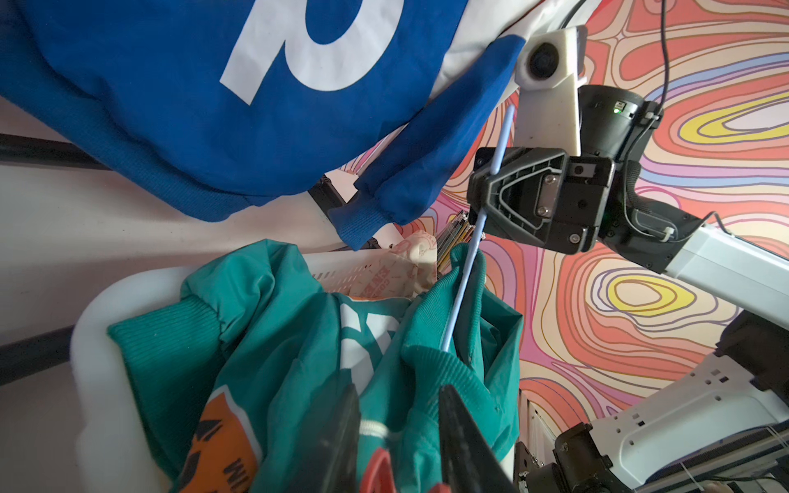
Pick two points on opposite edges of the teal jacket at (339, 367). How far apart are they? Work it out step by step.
Actual size: about 26.3 cm
Opposite edges: (126, 363), (519, 371)
Size in pixels = sqrt((519 - 126)^2 + (371 - 363)^2) = 393 px
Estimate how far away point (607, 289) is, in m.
0.64
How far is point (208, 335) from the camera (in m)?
0.14
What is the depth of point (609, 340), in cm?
64.5
